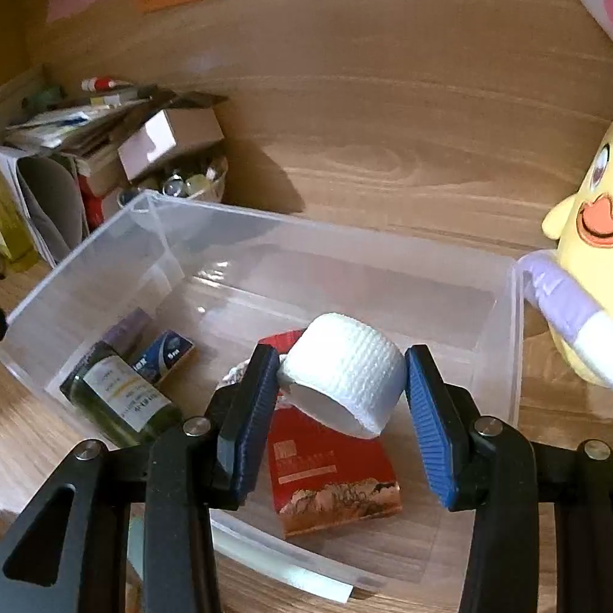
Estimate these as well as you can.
> Would a 0.02 m slot accommodate the white bandage roll located at (x=346, y=377) widthwise? Answer in JSON.
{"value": false}
> In terms of distance to the camera, which is greater: the white bandage roll located at (x=346, y=377) or the red packet located at (x=334, y=474)? Answer in JSON.
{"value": "red packet"}
> Tell me the distance between the camera and the dark green bottle located at (x=122, y=401). Measure in meters. Answer in JSON.
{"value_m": 0.154}
